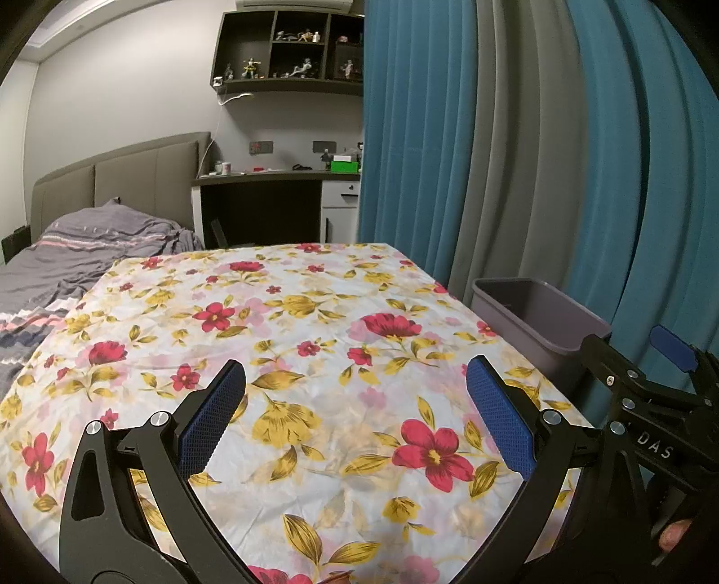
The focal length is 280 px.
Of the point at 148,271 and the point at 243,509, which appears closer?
the point at 243,509

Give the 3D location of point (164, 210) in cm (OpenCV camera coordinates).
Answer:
(-118.6, -47.0, 134.0)

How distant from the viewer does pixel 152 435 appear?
0.05 m

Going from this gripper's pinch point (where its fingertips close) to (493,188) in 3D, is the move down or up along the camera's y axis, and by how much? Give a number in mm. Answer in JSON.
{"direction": "up", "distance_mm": 258}

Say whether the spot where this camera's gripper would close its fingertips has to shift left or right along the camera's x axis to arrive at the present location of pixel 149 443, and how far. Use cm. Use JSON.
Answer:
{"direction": "left", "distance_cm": 5.9}

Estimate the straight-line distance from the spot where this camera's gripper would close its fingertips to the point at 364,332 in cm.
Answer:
25.4

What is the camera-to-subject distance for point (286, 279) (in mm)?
523

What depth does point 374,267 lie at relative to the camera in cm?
60.2

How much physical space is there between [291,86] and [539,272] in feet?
5.90

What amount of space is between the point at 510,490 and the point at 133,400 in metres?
0.39

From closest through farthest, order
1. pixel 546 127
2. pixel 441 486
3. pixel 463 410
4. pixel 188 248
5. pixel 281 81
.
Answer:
pixel 441 486
pixel 463 410
pixel 546 127
pixel 188 248
pixel 281 81

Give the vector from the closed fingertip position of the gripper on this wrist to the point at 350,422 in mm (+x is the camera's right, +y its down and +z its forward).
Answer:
(-6, 96, 110)

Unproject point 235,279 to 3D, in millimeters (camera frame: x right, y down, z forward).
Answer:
(-239, -15, 506)

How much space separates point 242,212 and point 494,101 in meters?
1.53

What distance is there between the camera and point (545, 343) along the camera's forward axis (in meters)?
0.29

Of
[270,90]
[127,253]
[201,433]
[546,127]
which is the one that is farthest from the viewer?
[270,90]

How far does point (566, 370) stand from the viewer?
0.29 metres

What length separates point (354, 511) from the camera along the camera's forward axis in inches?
6.15

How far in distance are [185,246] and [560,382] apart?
152.3 centimetres

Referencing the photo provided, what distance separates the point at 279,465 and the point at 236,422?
0.07 meters

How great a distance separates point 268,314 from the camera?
15.97 inches

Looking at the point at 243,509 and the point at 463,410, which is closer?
the point at 243,509

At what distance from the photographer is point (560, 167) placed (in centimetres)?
40.9

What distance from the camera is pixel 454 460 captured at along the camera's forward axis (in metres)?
0.20

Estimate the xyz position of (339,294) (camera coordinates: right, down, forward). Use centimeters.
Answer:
(-2.9, 1.3, 48.2)

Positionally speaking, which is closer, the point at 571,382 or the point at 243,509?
the point at 243,509

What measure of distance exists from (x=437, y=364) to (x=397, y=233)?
0.82 meters
